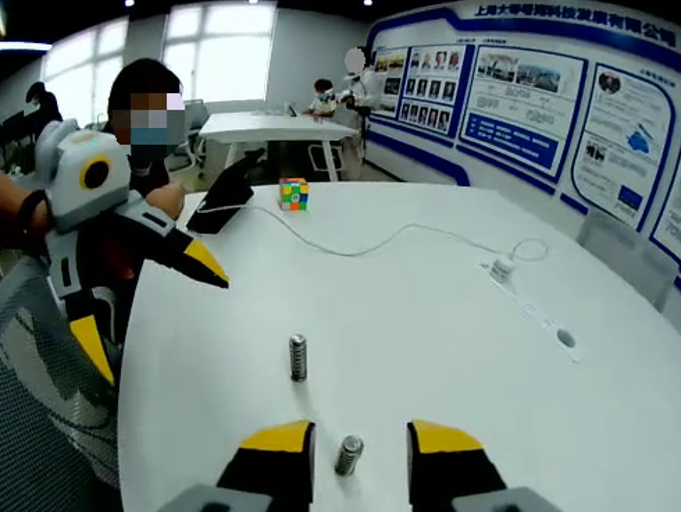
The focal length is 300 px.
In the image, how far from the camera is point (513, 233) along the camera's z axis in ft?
2.272

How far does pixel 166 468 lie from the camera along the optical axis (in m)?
0.163

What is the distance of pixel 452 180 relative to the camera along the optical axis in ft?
9.098

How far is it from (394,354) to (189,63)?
15.072 feet

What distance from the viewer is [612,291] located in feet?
1.672

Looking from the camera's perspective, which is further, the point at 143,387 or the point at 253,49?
the point at 253,49

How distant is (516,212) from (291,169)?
232.6cm

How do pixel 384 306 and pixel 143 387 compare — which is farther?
pixel 384 306

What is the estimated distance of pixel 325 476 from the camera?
0.606 ft

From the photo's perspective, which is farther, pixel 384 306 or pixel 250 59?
pixel 250 59

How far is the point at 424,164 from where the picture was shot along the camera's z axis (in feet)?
10.340

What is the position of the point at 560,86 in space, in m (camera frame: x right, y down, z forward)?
(1.572, -1.322, 1.437)

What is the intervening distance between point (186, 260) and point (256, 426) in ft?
0.500

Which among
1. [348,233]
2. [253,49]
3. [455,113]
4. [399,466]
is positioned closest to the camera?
[399,466]

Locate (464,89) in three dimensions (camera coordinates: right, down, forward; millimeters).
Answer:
(1165, -1663, 2350)

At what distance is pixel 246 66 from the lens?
3467mm

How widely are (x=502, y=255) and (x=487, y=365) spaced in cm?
33.8

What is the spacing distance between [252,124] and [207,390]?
2.255m

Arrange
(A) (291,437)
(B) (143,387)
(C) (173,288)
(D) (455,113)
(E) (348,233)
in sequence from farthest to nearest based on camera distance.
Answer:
(D) (455,113)
(E) (348,233)
(C) (173,288)
(B) (143,387)
(A) (291,437)

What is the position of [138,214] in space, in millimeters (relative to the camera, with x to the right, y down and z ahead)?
(-177, -40, 211)

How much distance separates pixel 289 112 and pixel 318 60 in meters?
1.579

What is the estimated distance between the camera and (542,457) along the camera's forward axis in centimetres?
18.9

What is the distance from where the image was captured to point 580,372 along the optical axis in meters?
0.288
